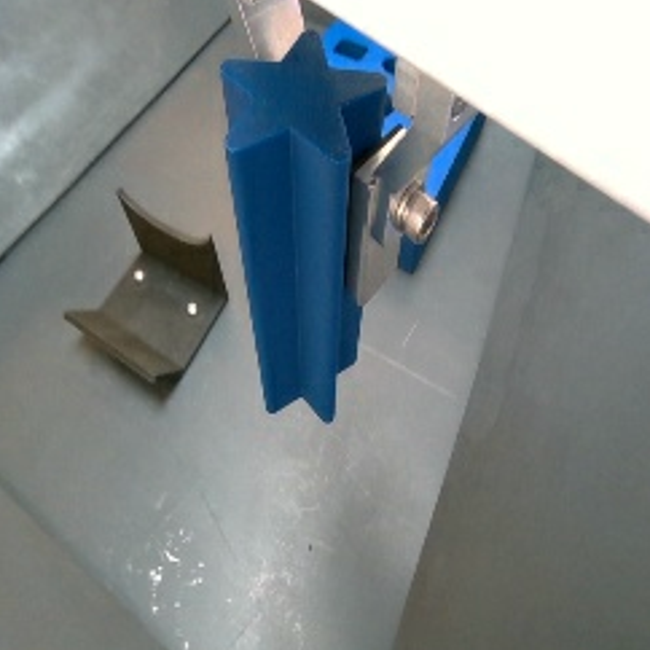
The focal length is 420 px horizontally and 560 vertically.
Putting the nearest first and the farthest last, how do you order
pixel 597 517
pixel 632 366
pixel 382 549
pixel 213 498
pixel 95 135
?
pixel 597 517
pixel 632 366
pixel 382 549
pixel 213 498
pixel 95 135

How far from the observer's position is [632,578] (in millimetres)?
215

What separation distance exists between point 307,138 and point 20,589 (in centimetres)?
34.2

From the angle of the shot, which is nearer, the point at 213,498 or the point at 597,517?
the point at 597,517

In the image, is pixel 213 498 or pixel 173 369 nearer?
pixel 213 498

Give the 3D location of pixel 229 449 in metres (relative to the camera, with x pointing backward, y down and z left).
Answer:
(-0.373, 0.084, 0.085)

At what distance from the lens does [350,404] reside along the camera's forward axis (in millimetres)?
387

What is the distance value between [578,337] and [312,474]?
22.5 cm

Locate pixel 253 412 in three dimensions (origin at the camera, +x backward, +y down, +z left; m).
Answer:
(-0.387, 0.061, 0.066)

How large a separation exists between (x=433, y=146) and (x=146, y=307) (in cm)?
39.9

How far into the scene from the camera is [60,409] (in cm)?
39.6

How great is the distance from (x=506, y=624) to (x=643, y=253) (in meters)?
0.228

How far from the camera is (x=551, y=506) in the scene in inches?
10.48

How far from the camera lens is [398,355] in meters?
0.407

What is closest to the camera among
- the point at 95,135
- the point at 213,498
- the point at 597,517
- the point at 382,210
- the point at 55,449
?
the point at 382,210

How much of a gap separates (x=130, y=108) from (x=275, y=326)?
1.863ft

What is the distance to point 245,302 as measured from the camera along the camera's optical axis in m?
0.442

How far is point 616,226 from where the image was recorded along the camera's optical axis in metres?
0.353

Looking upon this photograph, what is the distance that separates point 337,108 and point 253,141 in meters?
0.024

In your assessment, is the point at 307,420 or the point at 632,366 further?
the point at 307,420

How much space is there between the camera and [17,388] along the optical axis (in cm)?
40.7

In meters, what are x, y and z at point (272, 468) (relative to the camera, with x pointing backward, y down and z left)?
(-0.364, 0.094, 0.046)

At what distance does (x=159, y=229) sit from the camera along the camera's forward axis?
1.368 feet
